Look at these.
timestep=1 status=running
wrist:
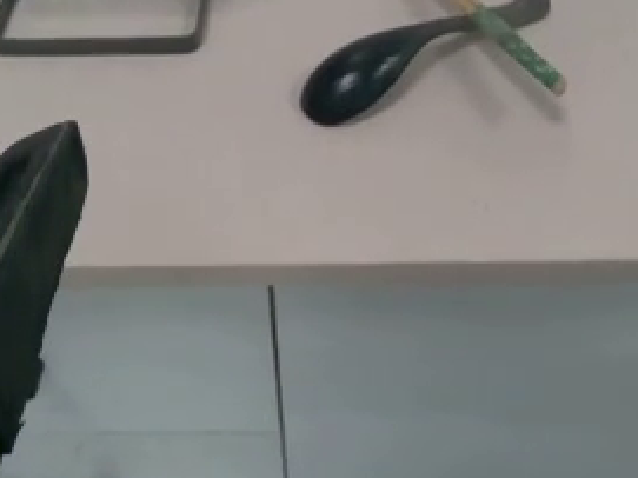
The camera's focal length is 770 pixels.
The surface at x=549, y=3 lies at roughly 44 cm from the camera.
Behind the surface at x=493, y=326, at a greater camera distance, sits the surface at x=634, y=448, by 22 cm.
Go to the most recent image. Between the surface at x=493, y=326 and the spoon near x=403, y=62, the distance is 15 cm.
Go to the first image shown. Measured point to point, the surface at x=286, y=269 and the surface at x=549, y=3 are 24 cm apart.
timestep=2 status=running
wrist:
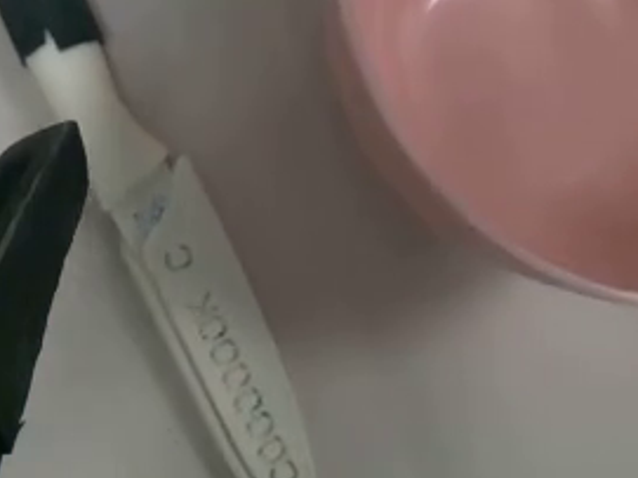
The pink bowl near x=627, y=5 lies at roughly 24 cm from the camera.
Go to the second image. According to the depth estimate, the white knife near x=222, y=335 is 21 cm from the camera.
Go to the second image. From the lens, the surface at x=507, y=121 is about 25 cm away.
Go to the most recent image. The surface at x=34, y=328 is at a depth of 11 cm.
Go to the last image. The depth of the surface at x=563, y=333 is 25 cm.
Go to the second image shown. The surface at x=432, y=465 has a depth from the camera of 23 cm.
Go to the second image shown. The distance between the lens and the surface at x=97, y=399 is 21 cm.
